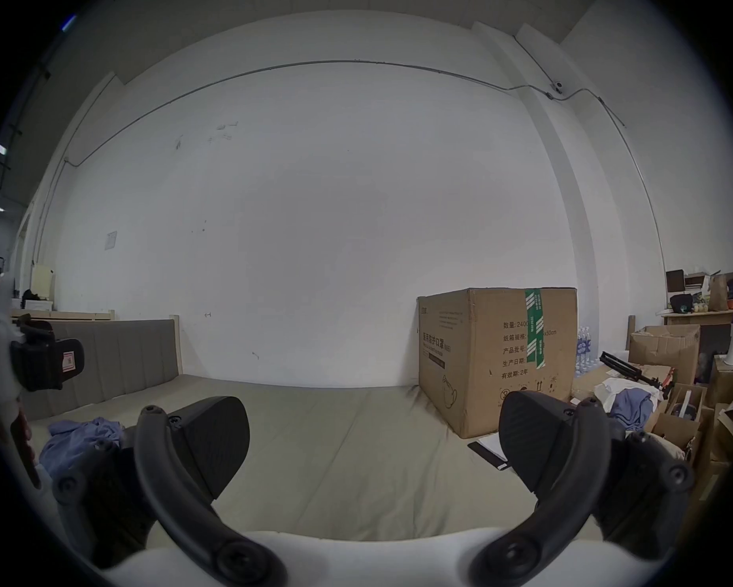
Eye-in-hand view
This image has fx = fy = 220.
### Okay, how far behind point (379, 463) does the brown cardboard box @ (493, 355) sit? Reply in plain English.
That's about 10.9cm.

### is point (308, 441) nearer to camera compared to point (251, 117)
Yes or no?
yes

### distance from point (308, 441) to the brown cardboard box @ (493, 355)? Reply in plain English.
About 64.5cm apart.

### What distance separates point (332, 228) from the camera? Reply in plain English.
Estimated at 123.8cm.

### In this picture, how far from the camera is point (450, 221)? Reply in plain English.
128.1cm from the camera.

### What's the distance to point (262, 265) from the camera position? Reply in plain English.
Estimated at 120.0cm.

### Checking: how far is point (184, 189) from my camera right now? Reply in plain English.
It's about 119.1cm away.

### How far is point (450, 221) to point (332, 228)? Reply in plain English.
That's roughly 71.9cm.

